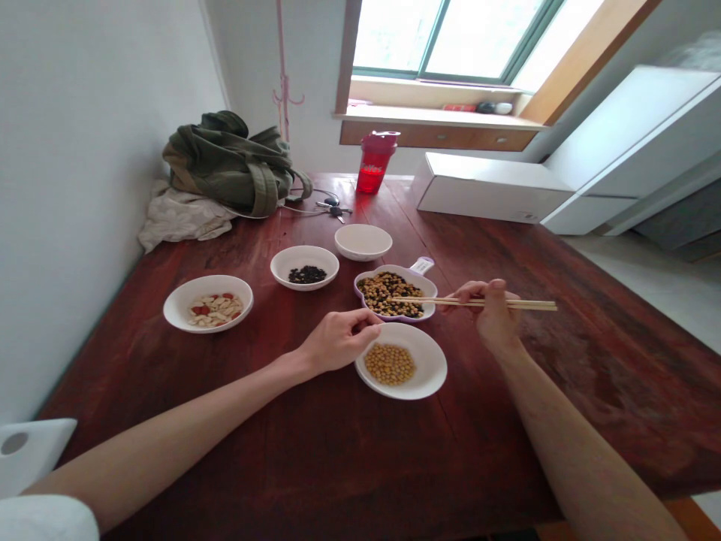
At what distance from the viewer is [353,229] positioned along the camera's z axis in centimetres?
49.6

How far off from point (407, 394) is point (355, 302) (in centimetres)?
19.7

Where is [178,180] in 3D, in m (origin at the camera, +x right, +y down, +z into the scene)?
(-0.396, -0.261, 0.463)

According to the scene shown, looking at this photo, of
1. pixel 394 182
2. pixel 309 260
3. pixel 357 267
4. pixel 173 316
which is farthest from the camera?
pixel 394 182

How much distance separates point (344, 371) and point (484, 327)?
203 millimetres

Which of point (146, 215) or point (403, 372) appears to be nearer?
point (403, 372)

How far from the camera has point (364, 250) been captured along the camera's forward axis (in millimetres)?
464

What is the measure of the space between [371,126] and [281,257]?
174.2 centimetres

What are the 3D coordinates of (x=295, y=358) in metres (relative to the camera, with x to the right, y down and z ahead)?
(-0.084, 0.149, 0.299)

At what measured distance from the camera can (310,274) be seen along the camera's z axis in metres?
0.449

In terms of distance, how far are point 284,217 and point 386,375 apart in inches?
19.69

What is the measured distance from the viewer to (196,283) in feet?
1.154

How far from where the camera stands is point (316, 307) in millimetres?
418

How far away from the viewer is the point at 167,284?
1.268 ft

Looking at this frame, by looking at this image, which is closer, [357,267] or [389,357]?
[389,357]

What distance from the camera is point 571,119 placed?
179.1 centimetres

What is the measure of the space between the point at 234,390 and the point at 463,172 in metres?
0.762

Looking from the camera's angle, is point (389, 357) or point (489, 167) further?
point (489, 167)

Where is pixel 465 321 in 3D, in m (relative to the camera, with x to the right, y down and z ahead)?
(0.179, 0.116, 0.445)

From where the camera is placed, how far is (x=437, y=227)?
0.661 m

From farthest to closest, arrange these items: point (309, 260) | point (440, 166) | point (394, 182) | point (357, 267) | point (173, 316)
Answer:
1. point (394, 182)
2. point (440, 166)
3. point (357, 267)
4. point (309, 260)
5. point (173, 316)

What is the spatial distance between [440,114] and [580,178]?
3.706 ft

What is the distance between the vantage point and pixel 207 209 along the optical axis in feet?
1.536
